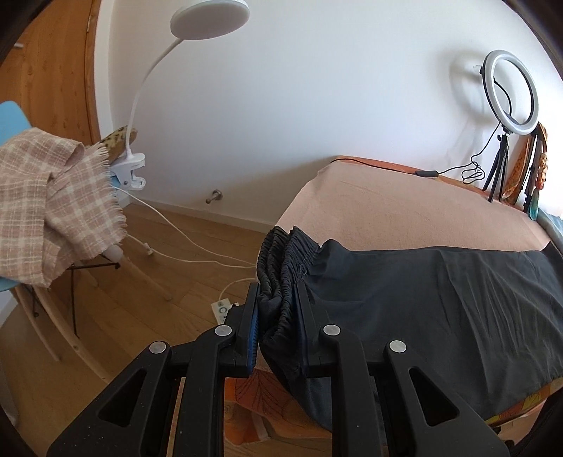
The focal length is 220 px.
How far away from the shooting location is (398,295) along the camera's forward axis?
6.16 inches

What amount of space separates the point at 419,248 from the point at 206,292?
55.1 cm

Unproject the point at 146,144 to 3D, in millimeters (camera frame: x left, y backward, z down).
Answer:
(596, -790, -402)

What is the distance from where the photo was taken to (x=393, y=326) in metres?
0.14

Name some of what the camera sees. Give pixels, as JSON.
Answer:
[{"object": "tripod", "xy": [500, 161]}, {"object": "clip-on lamp", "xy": [208, 21]}, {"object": "gathered elastic waistband", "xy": [281, 253]}, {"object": "power strip", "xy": [221, 309]}, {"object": "checked blanket", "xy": [52, 196]}]

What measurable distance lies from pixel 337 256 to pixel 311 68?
1.762 feet

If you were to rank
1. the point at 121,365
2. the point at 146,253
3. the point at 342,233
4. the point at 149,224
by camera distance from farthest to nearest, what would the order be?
the point at 149,224 → the point at 146,253 → the point at 121,365 → the point at 342,233

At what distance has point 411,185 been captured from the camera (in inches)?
14.95

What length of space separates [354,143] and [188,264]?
2.104ft

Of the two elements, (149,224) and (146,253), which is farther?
(149,224)

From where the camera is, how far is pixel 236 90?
551 millimetres

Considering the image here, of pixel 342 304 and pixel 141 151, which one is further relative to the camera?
pixel 141 151

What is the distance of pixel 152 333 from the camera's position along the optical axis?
46.7 cm

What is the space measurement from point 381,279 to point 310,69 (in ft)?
1.83

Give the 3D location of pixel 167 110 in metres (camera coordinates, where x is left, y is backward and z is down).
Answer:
(0.425, -0.659, -0.473)

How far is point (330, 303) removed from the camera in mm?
151

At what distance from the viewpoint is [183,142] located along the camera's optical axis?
724 mm

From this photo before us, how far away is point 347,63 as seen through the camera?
412 mm
